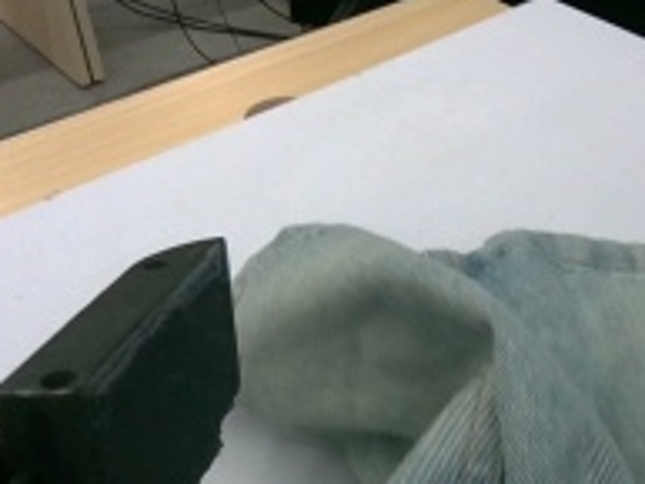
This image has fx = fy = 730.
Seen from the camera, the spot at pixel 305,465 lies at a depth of 0.28 m.
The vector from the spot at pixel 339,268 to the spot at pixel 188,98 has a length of 0.33 m.
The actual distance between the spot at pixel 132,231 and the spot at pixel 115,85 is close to 1.48 m.
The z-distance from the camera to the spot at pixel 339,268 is 0.21 m.
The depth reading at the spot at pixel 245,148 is 0.44 m.
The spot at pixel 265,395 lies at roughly 0.24 m from the camera.
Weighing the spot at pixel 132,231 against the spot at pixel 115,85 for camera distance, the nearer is the spot at pixel 132,231.
